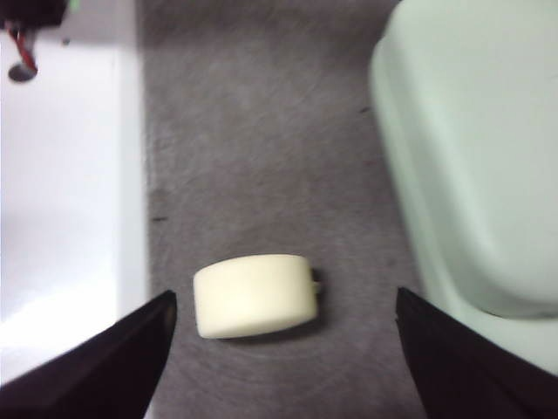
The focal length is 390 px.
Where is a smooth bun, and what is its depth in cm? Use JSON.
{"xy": [255, 296], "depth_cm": 19.0}
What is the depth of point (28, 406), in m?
0.067
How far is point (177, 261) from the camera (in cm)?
23.3
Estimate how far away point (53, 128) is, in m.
0.264
